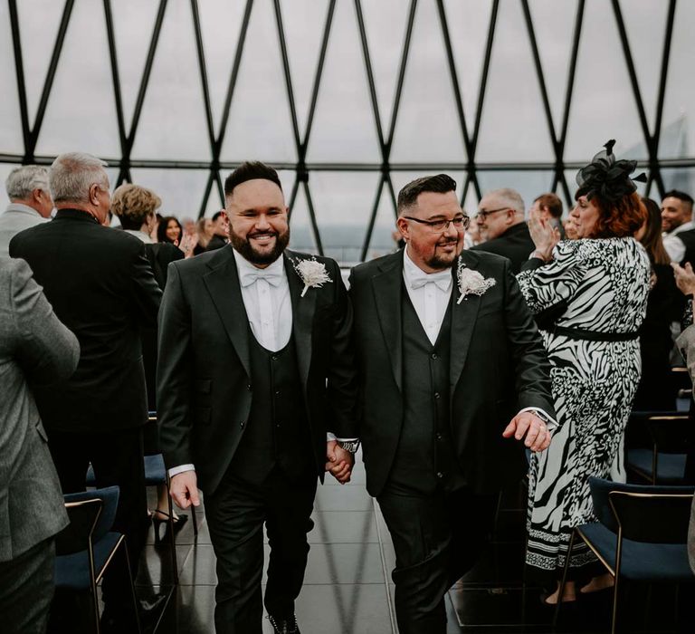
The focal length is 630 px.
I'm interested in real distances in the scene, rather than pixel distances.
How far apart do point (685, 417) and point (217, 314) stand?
2.41 metres

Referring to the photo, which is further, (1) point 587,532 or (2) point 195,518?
(2) point 195,518

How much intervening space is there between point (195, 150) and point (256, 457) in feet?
30.5

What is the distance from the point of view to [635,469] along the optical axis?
353 centimetres

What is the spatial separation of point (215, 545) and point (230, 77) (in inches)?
377

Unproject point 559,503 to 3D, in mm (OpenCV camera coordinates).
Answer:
(1008, 883, 3016)

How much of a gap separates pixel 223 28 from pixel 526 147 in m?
5.41

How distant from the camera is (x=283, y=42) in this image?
409 inches

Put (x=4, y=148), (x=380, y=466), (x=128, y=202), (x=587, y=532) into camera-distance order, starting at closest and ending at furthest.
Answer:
(x=380, y=466), (x=587, y=532), (x=128, y=202), (x=4, y=148)

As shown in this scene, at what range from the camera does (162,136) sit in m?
10.6

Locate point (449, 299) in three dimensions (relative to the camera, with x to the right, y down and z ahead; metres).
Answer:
(0.37, -0.06, 2.32)

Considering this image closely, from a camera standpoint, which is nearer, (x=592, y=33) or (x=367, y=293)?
(x=367, y=293)

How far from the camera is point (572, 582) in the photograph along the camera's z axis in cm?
306

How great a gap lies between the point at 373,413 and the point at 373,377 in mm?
130

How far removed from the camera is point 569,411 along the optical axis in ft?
9.62

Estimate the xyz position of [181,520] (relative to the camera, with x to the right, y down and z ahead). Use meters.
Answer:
(-1.08, 1.32, 4.13)

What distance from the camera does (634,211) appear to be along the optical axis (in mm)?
2895

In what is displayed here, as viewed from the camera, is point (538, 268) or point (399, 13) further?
point (399, 13)

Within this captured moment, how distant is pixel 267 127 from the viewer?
1081 cm

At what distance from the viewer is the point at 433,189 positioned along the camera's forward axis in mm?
2240

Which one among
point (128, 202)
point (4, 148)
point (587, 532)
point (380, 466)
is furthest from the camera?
point (4, 148)

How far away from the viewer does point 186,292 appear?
223 cm

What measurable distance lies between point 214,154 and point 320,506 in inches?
306
